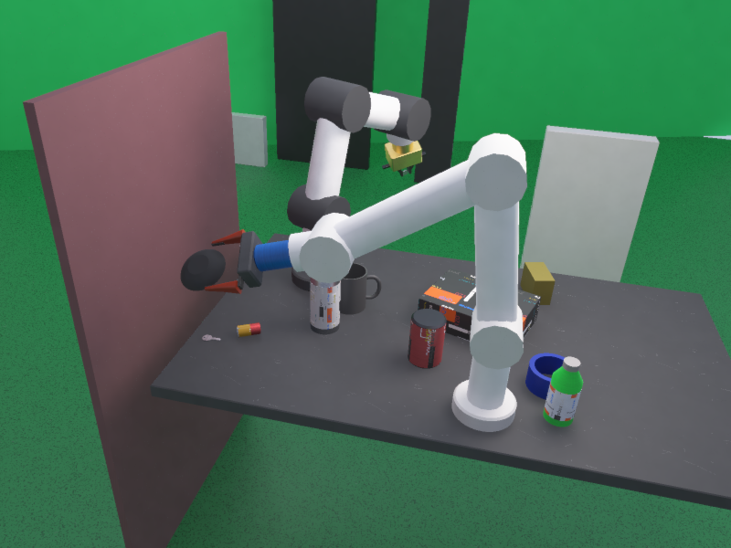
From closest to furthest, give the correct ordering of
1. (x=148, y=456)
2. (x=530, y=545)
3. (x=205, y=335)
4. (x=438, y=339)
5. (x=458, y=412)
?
(x=458, y=412), (x=438, y=339), (x=205, y=335), (x=148, y=456), (x=530, y=545)

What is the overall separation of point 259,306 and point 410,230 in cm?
59.5

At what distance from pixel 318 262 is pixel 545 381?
1.711 ft

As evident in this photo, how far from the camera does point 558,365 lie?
1319 mm

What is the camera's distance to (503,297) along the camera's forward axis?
41.76 inches

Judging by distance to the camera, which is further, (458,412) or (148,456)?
(148,456)

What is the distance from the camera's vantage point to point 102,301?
1.255 m

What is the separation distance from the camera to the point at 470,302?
1448mm

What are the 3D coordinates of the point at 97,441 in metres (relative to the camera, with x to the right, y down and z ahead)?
(-0.876, 0.548, 2.048)

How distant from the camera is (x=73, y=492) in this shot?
1868 millimetres

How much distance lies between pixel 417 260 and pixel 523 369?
510 millimetres

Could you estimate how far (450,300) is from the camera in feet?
4.772

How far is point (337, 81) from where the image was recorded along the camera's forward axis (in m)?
1.439

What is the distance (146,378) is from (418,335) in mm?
659

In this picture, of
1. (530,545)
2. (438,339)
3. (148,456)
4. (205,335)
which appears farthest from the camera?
(530,545)

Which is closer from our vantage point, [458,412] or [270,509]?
[458,412]

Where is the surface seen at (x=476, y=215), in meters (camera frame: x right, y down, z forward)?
(0.180, -0.096, 1.017)

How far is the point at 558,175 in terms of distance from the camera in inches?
99.55

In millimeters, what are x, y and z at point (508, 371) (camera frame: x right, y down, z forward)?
(263, 179, 1154)

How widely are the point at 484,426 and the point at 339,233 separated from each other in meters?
0.451

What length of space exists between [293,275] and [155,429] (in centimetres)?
51.4

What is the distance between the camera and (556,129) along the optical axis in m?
2.465
